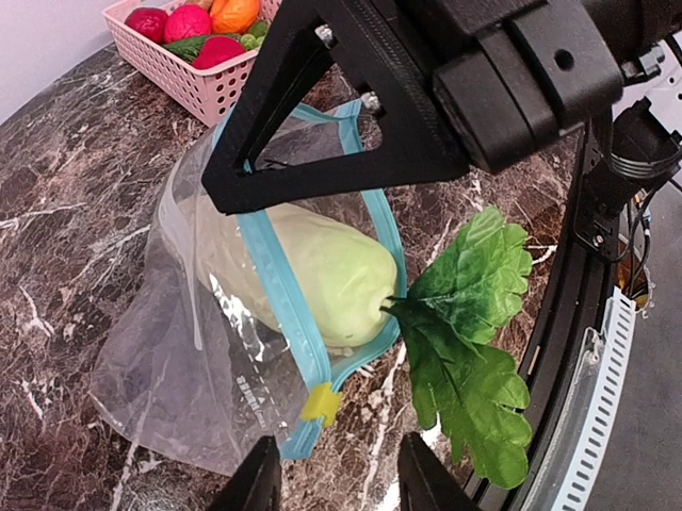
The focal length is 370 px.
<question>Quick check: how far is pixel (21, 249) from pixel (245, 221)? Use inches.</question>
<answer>12.7 inches</answer>
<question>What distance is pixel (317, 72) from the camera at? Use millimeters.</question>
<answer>107 millimeters</answer>
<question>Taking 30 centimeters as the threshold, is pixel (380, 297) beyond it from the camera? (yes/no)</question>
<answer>no</answer>
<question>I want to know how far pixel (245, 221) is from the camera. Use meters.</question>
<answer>0.120 meters</answer>
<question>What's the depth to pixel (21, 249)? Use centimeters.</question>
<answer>27.6 centimeters</answer>
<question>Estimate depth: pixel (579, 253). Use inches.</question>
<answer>13.3 inches</answer>
